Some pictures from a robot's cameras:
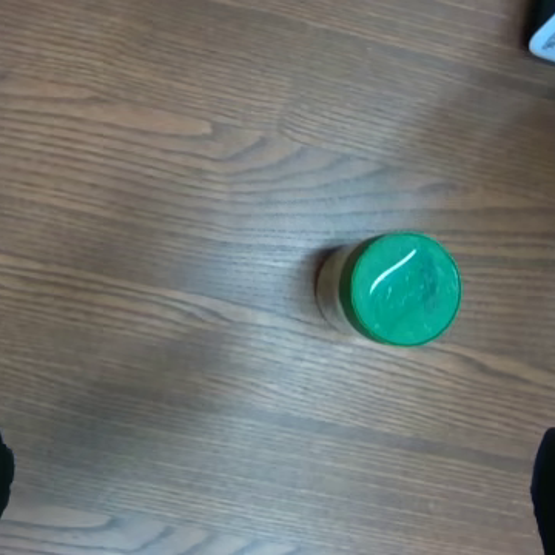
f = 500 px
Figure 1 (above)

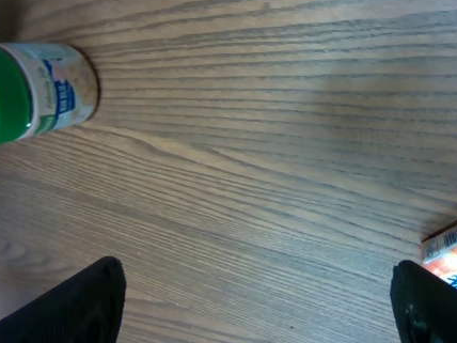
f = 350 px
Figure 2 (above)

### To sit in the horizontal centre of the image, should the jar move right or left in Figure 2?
Right.

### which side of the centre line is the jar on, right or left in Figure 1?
Right.

